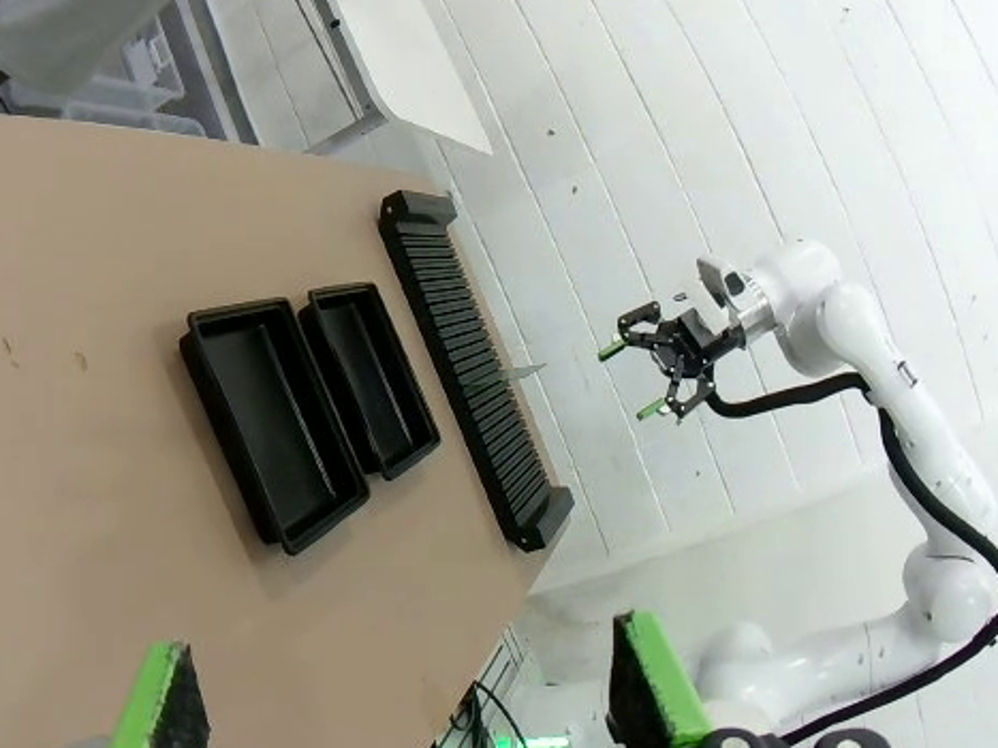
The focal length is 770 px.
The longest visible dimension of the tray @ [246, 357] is 0.189 metres.
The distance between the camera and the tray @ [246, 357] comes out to 0.620 metres.
